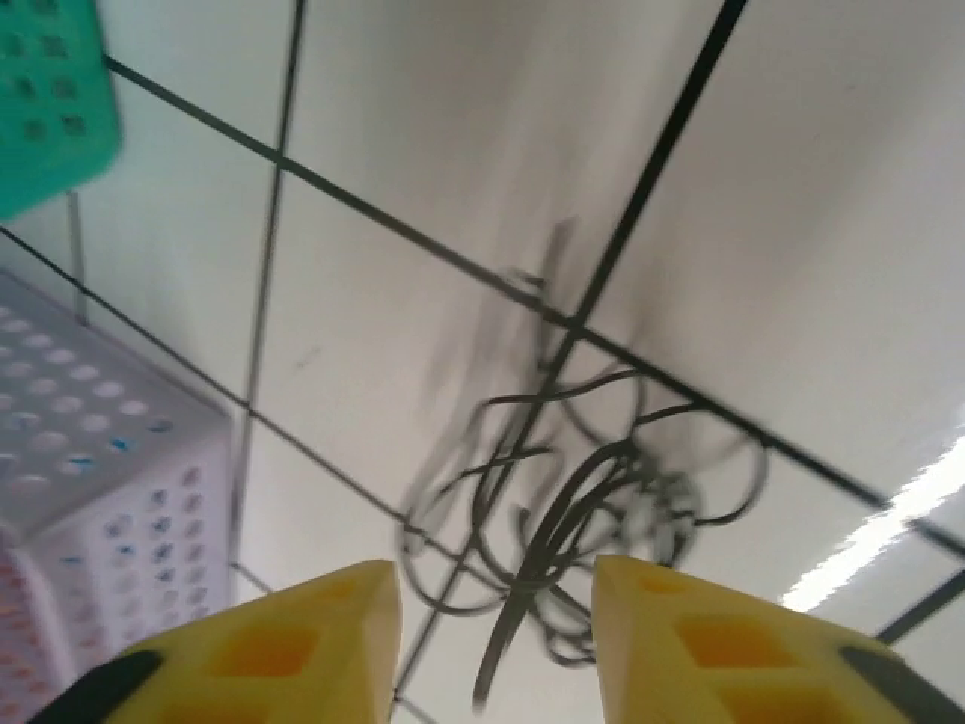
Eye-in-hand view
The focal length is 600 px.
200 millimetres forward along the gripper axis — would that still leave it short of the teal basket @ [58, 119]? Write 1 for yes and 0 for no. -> 0
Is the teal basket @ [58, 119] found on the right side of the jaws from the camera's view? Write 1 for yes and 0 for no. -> 0
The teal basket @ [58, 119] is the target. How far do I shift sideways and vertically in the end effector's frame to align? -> left: 129 millimetres; up: 60 millimetres
